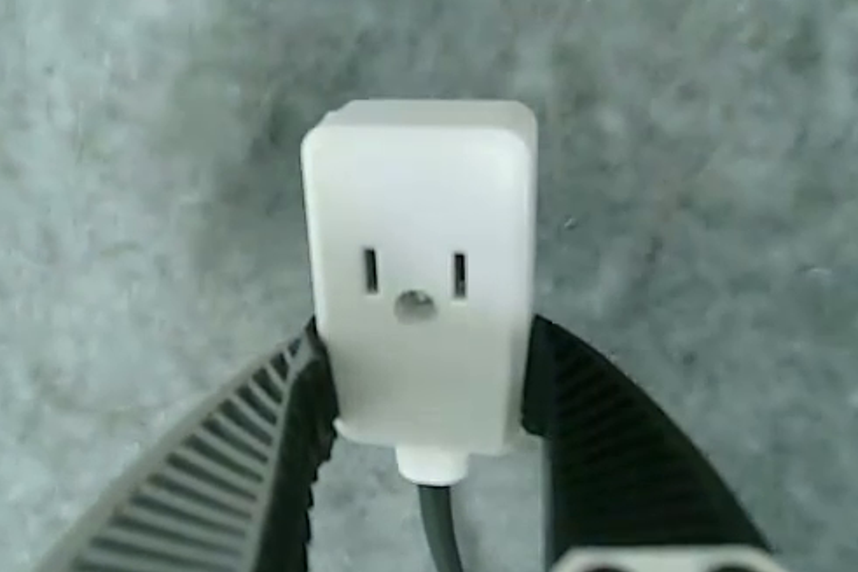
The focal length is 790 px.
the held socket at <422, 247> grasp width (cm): 3.2
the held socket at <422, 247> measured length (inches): 2.1
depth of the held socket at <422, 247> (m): 0.110
